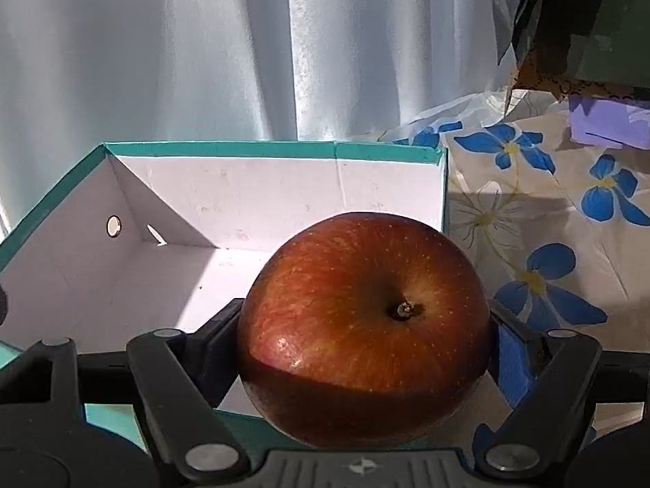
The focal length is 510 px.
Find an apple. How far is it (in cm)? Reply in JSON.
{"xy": [364, 339], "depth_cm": 10.0}
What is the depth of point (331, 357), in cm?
9.8
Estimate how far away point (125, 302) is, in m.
0.386
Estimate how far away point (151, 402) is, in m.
0.068
